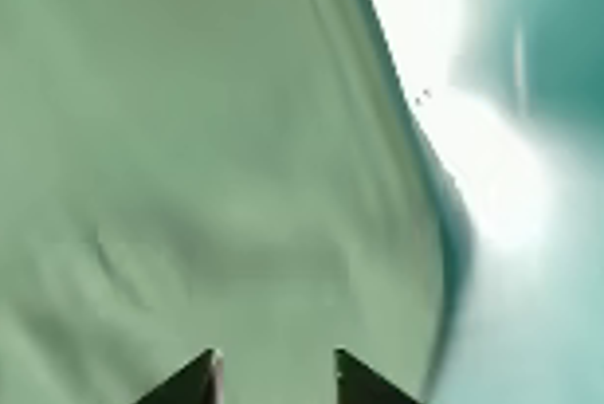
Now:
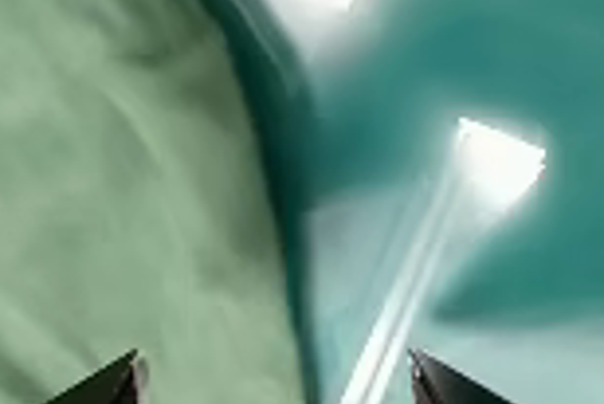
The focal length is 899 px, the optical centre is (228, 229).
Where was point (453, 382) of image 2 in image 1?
on the gripper
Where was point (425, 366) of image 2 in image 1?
on the gripper
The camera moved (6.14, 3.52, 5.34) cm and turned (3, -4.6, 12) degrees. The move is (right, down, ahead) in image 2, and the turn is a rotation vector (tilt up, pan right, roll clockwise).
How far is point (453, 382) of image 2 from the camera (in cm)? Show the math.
Match in image 1: it moves with the camera, so can't triangulate
Estimated depth ≈ 14.6 cm
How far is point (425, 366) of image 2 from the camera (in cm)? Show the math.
Match in image 1: it moves with the camera, so can't triangulate
Estimated depth ≈ 15.5 cm
